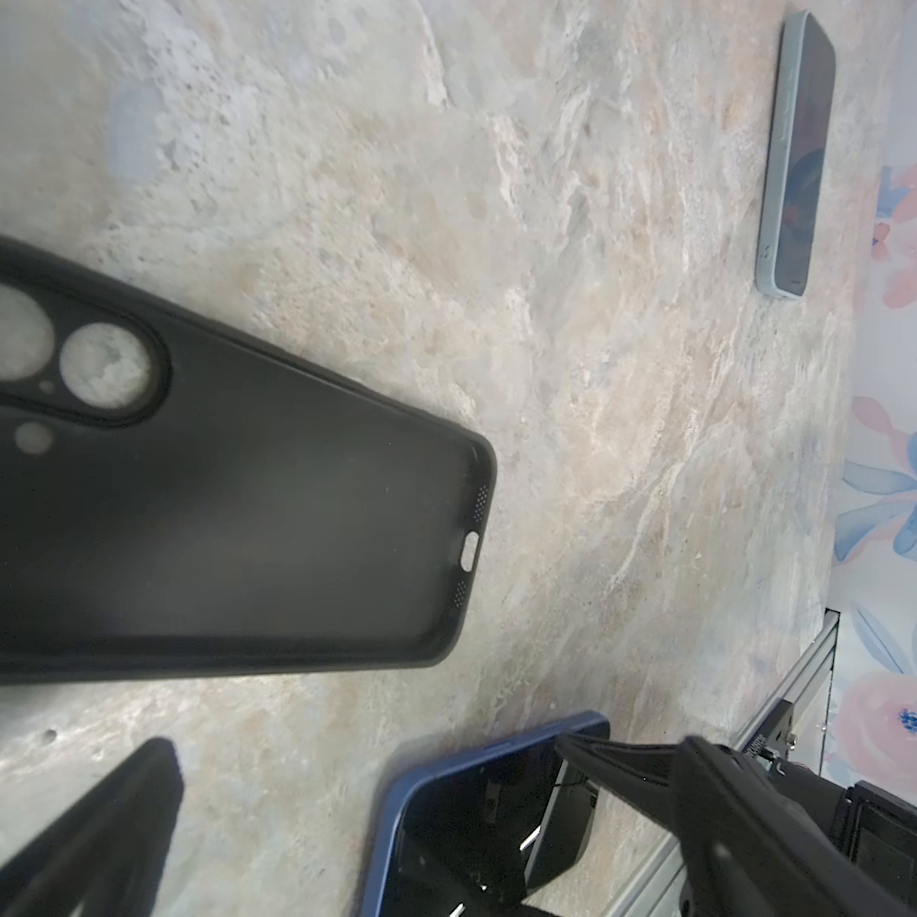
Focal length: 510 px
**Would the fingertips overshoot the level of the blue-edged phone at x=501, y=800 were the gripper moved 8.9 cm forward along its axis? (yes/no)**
Yes

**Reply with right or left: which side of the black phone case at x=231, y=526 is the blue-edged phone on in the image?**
right

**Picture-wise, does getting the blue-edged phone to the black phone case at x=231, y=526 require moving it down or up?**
up

